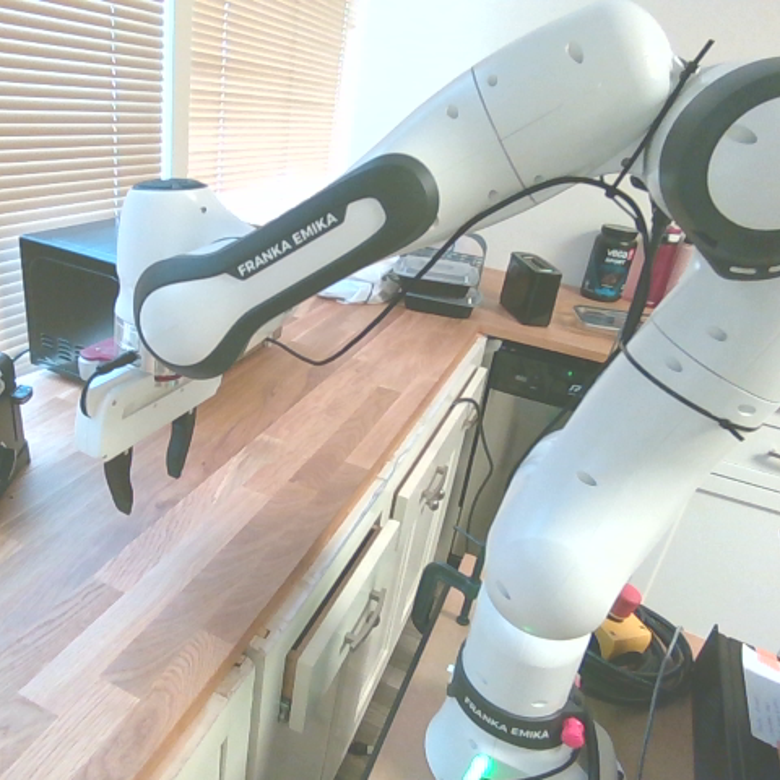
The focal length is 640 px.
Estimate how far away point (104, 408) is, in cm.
59.1
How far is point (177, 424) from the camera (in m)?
0.743
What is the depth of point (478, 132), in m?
0.435
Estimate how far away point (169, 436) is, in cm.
75.6
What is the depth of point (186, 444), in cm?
75.9
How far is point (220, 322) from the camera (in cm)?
48.4
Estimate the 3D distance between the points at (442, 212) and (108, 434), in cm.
36.5
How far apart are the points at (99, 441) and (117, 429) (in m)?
0.022
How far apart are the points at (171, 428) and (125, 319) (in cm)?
18.0
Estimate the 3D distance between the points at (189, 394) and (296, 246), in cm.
30.4
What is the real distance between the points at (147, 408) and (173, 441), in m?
0.115
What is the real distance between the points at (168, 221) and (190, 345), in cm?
13.7
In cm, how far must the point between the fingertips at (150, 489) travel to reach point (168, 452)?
4.9
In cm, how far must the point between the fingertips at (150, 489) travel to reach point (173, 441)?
6.2
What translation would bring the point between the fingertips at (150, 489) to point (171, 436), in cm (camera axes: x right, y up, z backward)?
2.2, 6.1, -1.0
